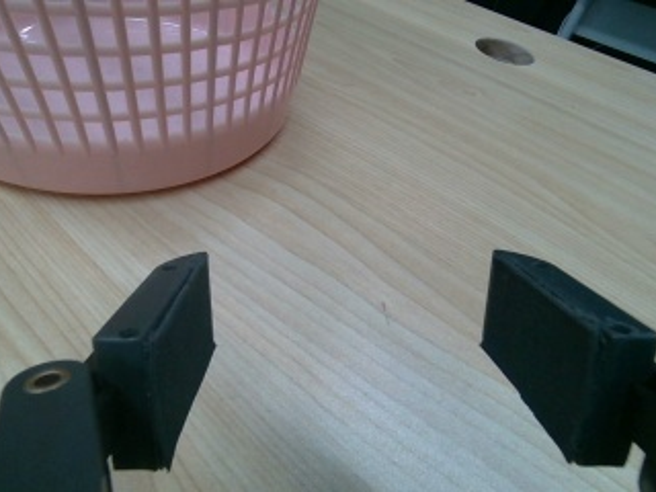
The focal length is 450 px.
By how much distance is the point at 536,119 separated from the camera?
0.300 meters

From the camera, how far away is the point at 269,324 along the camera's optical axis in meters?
0.161

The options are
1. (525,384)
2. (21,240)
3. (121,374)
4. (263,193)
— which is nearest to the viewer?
(121,374)

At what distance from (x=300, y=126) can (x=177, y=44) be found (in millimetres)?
107

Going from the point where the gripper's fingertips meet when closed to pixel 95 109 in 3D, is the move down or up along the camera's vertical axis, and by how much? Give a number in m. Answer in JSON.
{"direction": "up", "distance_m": 0.056}

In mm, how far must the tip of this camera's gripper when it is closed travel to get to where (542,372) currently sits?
50

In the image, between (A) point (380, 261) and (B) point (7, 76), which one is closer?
(B) point (7, 76)

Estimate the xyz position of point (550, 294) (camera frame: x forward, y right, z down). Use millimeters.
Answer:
(79, 38, 8)

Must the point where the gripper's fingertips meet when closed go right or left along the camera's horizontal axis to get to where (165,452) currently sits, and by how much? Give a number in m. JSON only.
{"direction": "left", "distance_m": 0.029}

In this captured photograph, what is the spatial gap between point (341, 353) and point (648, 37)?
6.322 feet

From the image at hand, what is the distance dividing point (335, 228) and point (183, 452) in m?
0.109

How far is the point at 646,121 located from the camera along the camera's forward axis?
0.325 metres

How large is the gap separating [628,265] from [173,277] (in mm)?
218

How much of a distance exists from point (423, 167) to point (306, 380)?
14.1 centimetres

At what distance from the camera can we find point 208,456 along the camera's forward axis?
0.128m

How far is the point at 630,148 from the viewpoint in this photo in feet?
0.965

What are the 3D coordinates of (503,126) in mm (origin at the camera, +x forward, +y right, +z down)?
(287, 111, -76)

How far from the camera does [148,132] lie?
0.560 ft

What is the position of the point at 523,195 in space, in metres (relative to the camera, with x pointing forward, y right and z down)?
(0.241, 0.104, -0.027)

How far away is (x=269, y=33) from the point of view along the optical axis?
17.4cm

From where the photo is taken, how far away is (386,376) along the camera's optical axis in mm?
156

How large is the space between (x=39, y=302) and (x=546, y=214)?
0.231 meters

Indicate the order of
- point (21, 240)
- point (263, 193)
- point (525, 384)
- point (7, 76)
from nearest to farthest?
point (525, 384) < point (7, 76) < point (21, 240) < point (263, 193)

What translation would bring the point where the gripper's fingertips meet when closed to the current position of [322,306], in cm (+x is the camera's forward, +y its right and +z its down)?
(5.8, -0.6, 1.7)

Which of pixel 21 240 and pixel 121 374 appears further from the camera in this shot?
pixel 21 240

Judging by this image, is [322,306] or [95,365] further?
[322,306]

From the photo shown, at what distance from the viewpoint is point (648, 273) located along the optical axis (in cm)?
21.4
